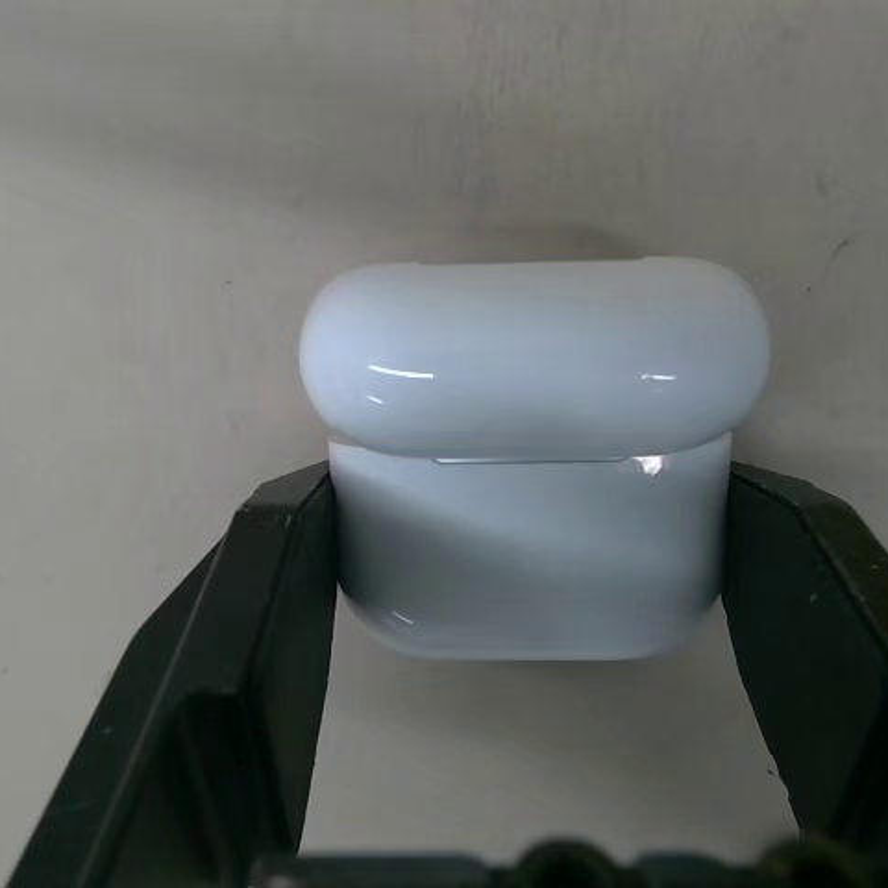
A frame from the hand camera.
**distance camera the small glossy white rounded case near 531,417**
Approx. 0.078 m

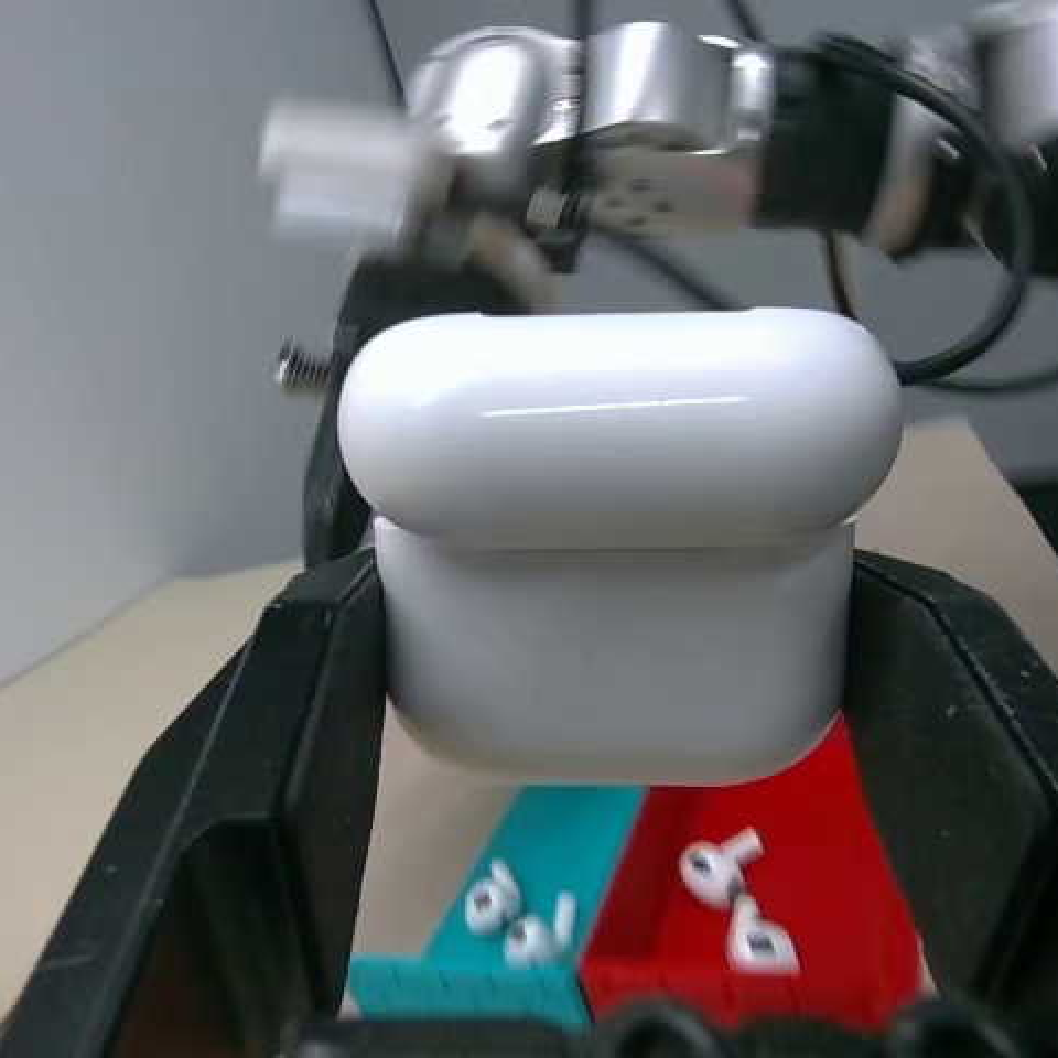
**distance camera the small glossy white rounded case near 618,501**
Approx. 0.075 m

